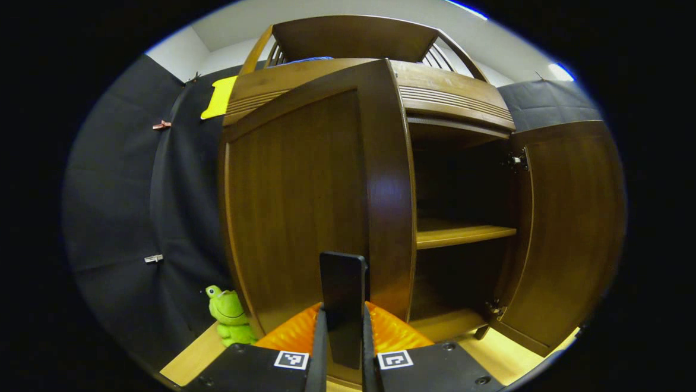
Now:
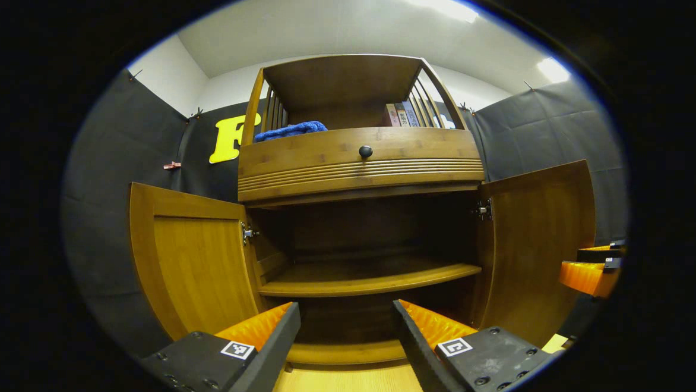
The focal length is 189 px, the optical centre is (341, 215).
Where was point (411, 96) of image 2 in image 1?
[425, 60]
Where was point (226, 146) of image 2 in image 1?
[220, 102]
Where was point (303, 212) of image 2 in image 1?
hidden
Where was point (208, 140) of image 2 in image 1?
[202, 99]
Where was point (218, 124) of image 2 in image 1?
[215, 83]
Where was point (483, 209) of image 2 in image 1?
[517, 159]
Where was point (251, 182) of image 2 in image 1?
[242, 105]
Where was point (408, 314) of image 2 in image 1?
on the gripper
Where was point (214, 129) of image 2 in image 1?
[210, 88]
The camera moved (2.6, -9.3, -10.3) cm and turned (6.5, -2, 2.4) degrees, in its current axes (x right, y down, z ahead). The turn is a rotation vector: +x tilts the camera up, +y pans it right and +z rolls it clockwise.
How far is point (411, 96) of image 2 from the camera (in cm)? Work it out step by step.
Match in image 1: (425, 60)
Lens distortion: too large to triangulate
Depth by eye ≈ 62.3 cm
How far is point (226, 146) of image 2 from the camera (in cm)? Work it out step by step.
Match in image 1: (220, 102)
Lens distortion: too large to triangulate
Depth by eye ≈ 77.4 cm
